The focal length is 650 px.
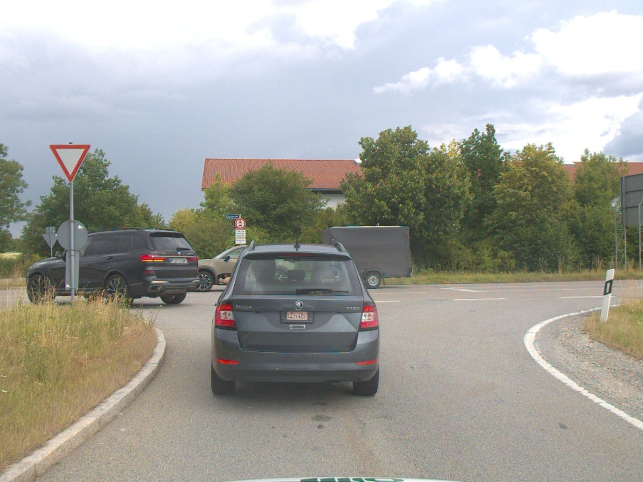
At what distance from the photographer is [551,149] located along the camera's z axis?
128ft

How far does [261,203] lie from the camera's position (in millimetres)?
43127

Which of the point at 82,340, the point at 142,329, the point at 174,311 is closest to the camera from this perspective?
the point at 82,340

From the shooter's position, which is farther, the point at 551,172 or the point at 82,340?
the point at 551,172

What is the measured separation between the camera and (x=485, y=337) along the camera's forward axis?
34.1 ft

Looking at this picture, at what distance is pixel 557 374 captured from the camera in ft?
25.0

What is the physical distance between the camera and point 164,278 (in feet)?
48.8

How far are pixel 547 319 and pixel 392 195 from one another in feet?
77.5

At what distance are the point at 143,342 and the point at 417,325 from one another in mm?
5211

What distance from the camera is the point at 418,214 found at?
116 feet

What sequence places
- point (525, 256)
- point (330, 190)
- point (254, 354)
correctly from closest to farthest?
point (254, 354) < point (525, 256) < point (330, 190)

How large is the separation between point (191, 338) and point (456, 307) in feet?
22.6

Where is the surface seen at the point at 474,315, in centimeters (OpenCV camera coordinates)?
(309, 144, 1313)

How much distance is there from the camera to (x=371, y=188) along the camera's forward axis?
35846mm

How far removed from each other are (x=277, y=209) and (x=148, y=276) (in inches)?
1069

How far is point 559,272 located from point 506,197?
820 cm

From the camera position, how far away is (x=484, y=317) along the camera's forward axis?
41.7 ft

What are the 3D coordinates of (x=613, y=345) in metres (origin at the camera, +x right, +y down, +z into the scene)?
(4.28, 1.45, 9.55)

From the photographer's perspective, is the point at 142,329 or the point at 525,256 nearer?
the point at 142,329

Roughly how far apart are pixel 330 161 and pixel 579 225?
102 feet

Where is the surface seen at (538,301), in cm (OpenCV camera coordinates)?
(533, 142, 1596)

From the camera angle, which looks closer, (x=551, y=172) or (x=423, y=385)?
(x=423, y=385)

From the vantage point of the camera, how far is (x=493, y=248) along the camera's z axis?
3964 centimetres
